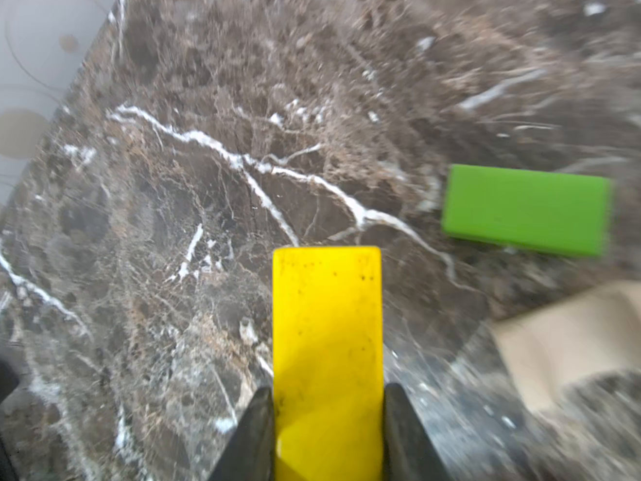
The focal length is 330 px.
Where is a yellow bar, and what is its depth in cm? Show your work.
Position in the image: (325, 281)
Opposite edges: (274, 380), (382, 378)
Apparent size = √((382 − 274)² + (380 − 378)²) = 108 px
True size ≈ 2.8 cm
Distance = focal length × true size / apparent size = 330 × 2.8 / 108 = 8.6 cm
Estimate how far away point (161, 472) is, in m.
0.222
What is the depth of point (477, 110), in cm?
18.0
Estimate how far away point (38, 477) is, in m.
0.264
